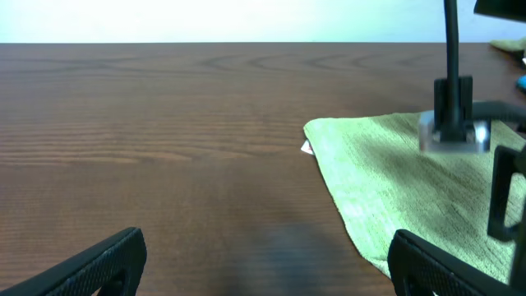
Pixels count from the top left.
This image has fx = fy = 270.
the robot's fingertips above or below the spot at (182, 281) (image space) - above
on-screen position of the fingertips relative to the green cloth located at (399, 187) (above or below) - below
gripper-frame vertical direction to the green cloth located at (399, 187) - down
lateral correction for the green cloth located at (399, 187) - right
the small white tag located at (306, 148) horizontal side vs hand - right
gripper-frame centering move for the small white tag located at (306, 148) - 0.053 meters to the right and 0.079 meters down
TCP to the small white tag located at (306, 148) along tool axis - 0.236 meters
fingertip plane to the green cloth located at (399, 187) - 0.180 meters
